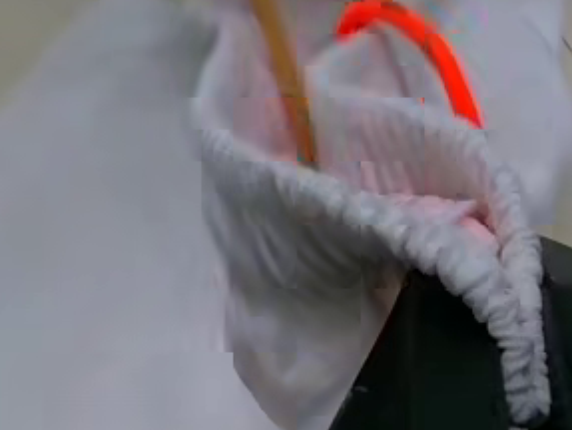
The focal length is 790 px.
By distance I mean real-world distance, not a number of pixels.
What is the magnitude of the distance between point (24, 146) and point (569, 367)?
0.796 ft

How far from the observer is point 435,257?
0.073 m

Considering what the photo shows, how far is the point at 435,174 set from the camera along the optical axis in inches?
3.46

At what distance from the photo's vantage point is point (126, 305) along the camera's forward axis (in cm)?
25.8

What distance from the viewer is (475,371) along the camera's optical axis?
6.3 cm

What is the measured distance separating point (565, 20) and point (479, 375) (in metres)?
0.352

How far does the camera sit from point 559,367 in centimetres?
6.3

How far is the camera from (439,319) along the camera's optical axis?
6.8cm

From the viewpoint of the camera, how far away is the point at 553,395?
0.064 m

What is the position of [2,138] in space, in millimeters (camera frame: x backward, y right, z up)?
(-278, -92, 26)

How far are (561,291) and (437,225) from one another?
0.55 inches

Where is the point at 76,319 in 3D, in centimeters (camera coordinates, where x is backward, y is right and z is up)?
(-25.4, -6.3, -3.2)

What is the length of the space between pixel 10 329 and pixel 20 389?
0.019 m

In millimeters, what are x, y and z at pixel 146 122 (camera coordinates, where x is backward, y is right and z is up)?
(-290, -48, 33)

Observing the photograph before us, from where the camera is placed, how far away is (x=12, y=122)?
282 mm

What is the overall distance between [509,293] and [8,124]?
243mm

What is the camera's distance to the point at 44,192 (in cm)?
27.0
